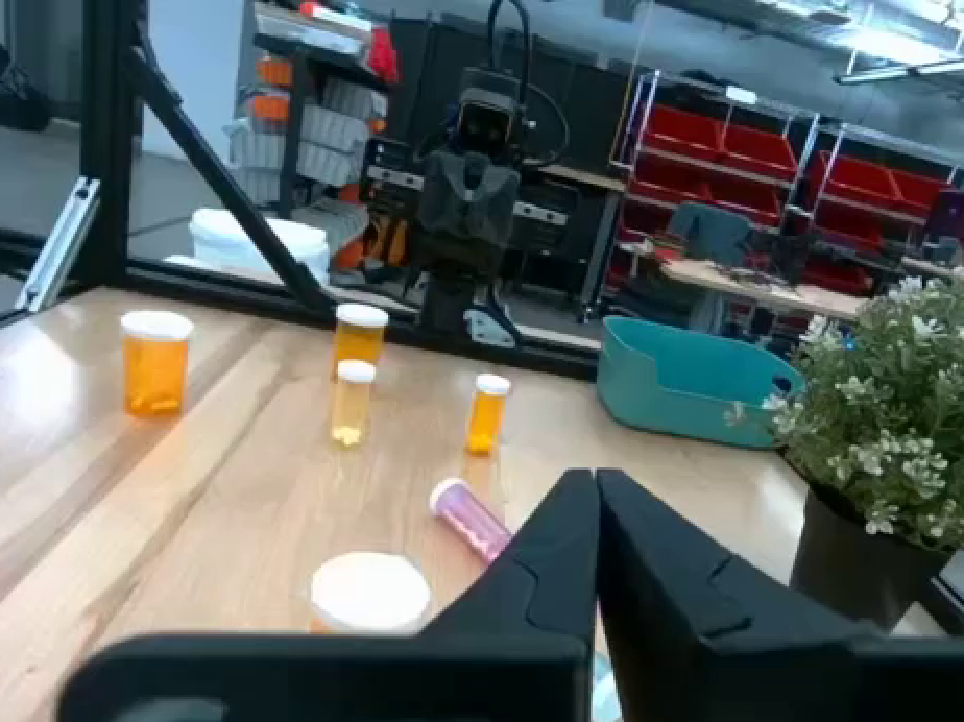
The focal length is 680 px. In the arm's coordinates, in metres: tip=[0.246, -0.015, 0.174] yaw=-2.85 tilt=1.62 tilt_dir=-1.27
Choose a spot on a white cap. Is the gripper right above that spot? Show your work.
White cap: pixel (366, 587)
Where the gripper would land: below the picture
Error right in the picture ≈ -0.047 m
Error up in the picture ≈ 0.124 m
Picture right, in the arm's axes = (cos(yaw), sin(yaw)) = (cos(-2.85), sin(-2.85)) = (-0.958, -0.287)
Picture up, in the arm's axes = (-sin(yaw), cos(yaw)) = (0.287, -0.958)
Move = error right × picture right + error up × picture up = -0.047 × (-0.958, -0.287) + 0.124 × (0.287, -0.958) = (0.081, -0.105) m
Target = tip + move = (0.246, -0.015) + (0.081, -0.105) = (0.327, -0.120) m
Distance to move = √(0.081² + (-0.105)²) = 0.133 m
Lined up (within 0.02 m)? 0.133 ≥ 0.02, so no
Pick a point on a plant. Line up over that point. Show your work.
Plant: pixel (942, 424)
Where the gripper would land: below the picture
Error right in the picture ≈ 0.217 m
Error up in the picture ≈ 0.227 m
Picture right, in the arm's axes = (cos(yaw), sin(yaw)) = (cos(-2.85), sin(-2.85)) = (-0.958, -0.287)
Picture up, in the arm's axes = (-sin(yaw), cos(yaw)) = (0.287, -0.958)
Move = error right × picture right + error up × picture up = 0.217 × (-0.958, -0.287) + 0.227 × (0.287, -0.958) = (-0.143, -0.280) m
Target = tip + move = (0.246, -0.015) + (-0.143, -0.280) = (0.103, -0.295) m
Distance to move = √((-0.143)² + (-0.280)²) = 0.314 m
Lined up before moving (within 0.02 m)? 0.314 ≥ 0.02, so no
